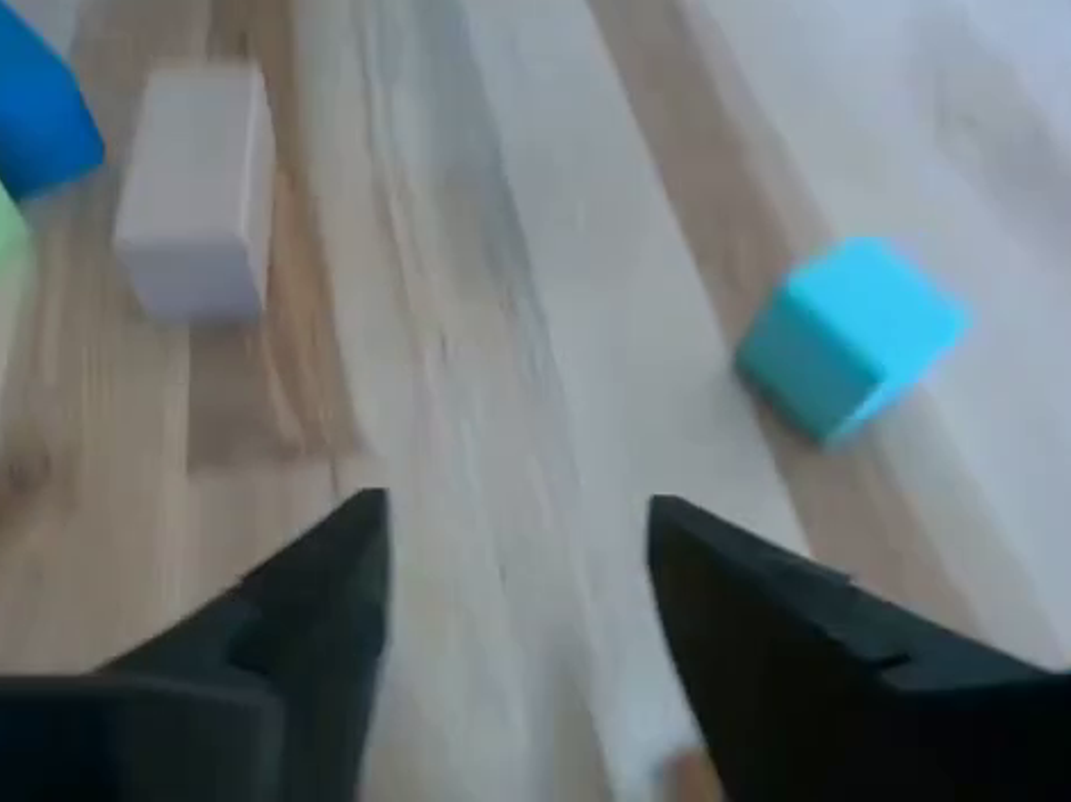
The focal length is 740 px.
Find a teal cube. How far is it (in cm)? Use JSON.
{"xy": [848, 333], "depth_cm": 15.2}
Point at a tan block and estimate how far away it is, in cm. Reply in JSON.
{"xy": [197, 192], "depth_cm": 16.9}
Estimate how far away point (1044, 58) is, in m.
0.249
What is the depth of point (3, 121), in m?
0.187
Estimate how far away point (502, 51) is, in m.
0.247
